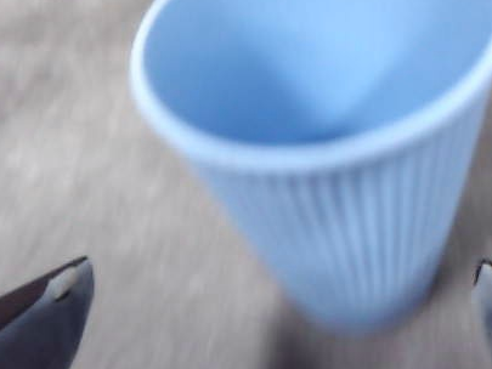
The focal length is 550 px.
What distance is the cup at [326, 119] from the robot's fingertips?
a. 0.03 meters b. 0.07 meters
b.
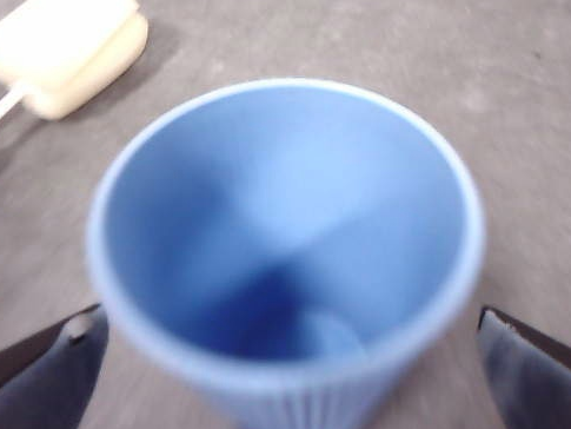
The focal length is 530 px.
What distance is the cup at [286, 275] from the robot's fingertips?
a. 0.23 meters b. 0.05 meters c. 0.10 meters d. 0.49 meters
b.
